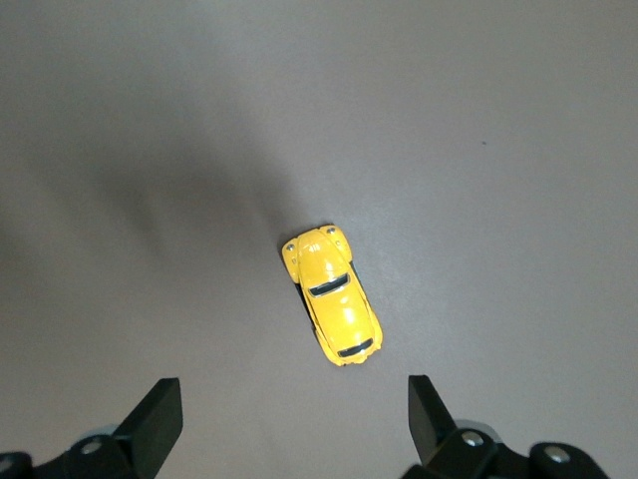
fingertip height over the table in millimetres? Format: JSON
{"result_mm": 132}

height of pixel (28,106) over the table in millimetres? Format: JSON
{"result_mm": 0}

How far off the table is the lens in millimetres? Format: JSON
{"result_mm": 290}

